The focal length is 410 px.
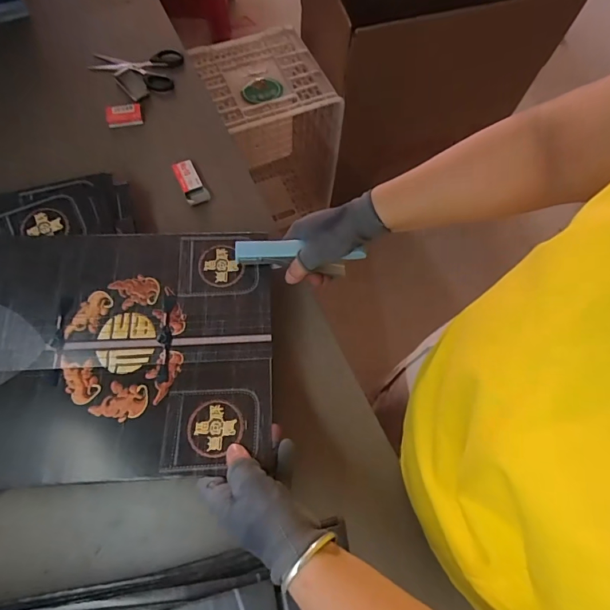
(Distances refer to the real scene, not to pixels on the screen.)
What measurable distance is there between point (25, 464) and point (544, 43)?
1.286 metres

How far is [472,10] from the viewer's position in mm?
877

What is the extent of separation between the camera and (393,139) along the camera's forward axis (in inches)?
44.12

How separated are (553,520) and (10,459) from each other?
1.473 feet

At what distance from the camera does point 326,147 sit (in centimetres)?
123.7

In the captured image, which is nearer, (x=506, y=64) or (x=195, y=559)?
(x=195, y=559)

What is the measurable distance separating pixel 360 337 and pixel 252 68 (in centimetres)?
95.7

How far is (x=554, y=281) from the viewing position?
8.20 inches

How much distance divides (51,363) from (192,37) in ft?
5.283

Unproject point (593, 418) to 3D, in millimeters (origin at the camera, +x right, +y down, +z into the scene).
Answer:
(127, 50, 180)

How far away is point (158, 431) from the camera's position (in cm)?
41.3

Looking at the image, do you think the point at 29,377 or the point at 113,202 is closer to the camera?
the point at 29,377

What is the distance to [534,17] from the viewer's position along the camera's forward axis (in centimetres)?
92.2

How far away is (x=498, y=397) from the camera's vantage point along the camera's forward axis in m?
0.231

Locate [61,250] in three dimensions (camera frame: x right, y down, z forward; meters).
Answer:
(-0.293, -0.066, 0.493)

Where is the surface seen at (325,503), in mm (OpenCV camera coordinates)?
(23, 221, 457)

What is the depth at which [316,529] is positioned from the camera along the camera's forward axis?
34.7cm

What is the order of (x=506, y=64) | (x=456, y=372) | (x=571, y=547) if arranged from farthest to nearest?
(x=506, y=64) → (x=456, y=372) → (x=571, y=547)

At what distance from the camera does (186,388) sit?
17.17 inches

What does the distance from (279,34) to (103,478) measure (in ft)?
3.626

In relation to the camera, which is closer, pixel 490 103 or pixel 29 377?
pixel 29 377

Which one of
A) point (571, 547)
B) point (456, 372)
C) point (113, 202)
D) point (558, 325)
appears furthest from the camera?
point (113, 202)

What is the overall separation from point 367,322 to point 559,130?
1.232m
